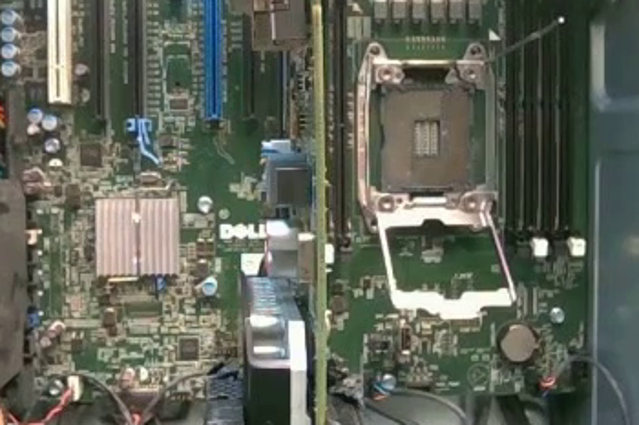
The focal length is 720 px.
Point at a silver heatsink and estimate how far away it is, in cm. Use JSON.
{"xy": [137, 236], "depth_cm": 38.7}
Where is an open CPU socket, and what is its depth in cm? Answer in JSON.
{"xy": [428, 134], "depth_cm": 39.3}
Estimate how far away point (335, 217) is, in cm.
39.1
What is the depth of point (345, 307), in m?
0.395
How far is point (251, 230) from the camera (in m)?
0.393
